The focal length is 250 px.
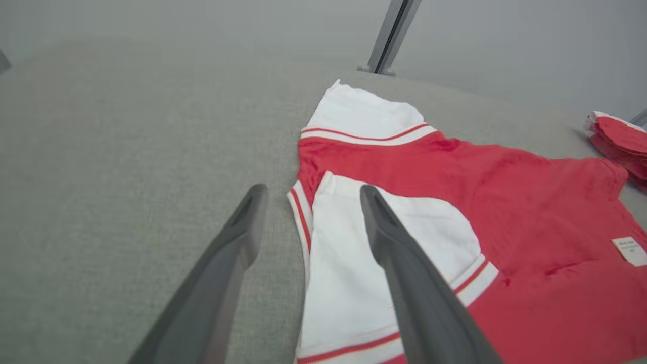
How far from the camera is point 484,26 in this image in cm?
62.7

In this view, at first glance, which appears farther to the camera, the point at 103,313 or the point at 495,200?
the point at 495,200

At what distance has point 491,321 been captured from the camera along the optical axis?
0.169 metres

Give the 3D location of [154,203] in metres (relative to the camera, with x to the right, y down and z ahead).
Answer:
(-0.131, 0.026, 0.188)

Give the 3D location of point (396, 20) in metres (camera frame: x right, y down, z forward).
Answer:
(0.184, -0.382, 0.626)

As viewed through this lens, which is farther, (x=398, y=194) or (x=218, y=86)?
(x=218, y=86)

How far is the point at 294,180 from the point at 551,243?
24.5 centimetres

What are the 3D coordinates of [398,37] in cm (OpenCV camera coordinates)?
(19.6, -35.2, 65.2)

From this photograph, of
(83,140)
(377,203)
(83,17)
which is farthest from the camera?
(83,17)

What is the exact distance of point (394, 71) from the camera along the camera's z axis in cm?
71.0

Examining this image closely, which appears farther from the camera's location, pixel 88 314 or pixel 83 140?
pixel 83 140

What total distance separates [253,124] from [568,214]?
0.347 meters

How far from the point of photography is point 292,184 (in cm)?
22.2

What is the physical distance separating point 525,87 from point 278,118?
86.3 cm

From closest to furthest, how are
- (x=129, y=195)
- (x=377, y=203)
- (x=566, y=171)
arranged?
1. (x=377, y=203)
2. (x=129, y=195)
3. (x=566, y=171)

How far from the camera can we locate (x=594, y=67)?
2.327ft

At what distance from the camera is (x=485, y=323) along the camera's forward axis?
0.167 m

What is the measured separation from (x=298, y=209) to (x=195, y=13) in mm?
612

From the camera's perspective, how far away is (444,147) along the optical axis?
0.278m

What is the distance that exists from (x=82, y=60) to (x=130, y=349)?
0.355 m

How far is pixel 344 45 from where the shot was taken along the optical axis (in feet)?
2.121

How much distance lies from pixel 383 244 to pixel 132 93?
31.8cm

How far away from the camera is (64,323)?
0.134 metres
